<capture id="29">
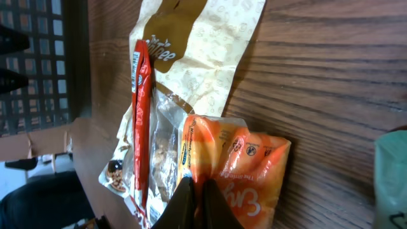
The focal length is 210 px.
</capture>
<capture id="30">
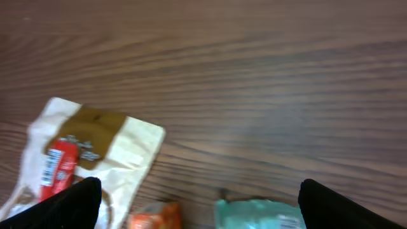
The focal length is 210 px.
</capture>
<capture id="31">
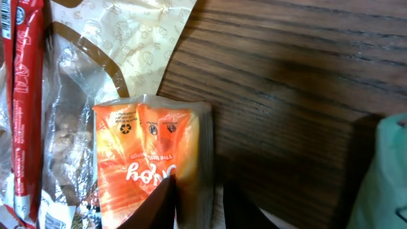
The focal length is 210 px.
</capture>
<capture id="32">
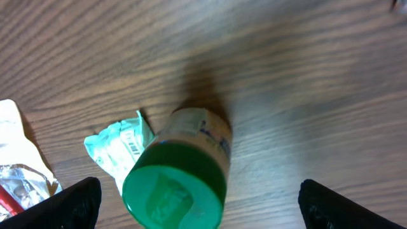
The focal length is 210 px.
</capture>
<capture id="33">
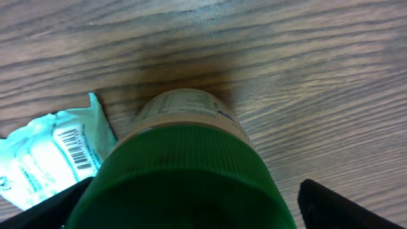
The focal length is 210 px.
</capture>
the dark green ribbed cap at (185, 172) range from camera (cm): 5.4
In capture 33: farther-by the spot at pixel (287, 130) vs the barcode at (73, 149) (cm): 2.4
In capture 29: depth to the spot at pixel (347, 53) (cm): 8.7
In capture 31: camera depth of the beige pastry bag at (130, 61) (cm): 9.6
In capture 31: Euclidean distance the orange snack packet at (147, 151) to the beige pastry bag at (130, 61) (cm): 4.3
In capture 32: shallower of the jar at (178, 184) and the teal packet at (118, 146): jar
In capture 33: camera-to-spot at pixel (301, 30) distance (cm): 11.8
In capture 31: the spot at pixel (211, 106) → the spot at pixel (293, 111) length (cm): 3.5
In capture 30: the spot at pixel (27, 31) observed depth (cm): 29.3
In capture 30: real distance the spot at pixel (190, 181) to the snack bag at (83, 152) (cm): 11.0
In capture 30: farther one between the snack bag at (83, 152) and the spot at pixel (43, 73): spot at pixel (43, 73)
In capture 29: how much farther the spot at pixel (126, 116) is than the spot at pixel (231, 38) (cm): 11.9
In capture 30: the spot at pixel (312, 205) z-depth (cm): 8.4
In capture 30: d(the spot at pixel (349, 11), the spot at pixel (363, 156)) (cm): 14.0
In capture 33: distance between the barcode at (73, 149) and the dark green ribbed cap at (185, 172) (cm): 8.9
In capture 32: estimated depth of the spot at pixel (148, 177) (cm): 11.9
